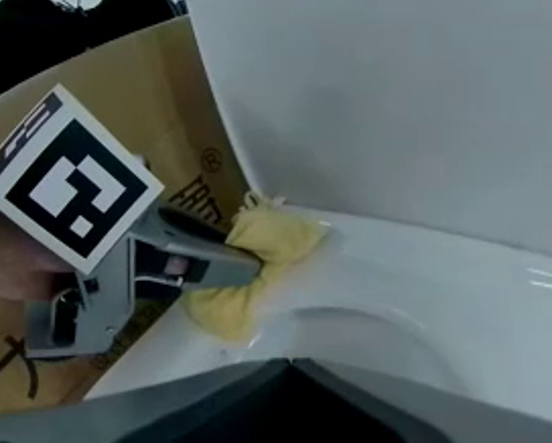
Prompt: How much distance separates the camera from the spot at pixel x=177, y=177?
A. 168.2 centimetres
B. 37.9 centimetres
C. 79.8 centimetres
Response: B

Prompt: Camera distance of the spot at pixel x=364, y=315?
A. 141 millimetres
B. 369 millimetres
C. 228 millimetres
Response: C

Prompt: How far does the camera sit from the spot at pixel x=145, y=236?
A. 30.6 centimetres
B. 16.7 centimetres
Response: B

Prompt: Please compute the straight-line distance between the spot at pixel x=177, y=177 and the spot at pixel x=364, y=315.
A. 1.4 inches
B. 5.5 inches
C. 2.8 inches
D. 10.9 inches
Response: D

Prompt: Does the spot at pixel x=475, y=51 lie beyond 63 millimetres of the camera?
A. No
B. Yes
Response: B

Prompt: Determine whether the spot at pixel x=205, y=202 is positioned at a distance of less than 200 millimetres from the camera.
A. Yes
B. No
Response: B

